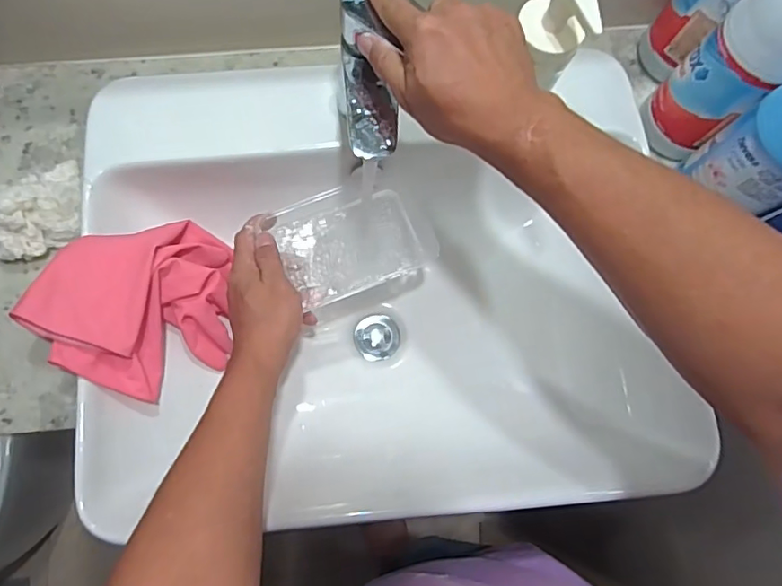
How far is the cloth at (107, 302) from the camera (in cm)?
54.7
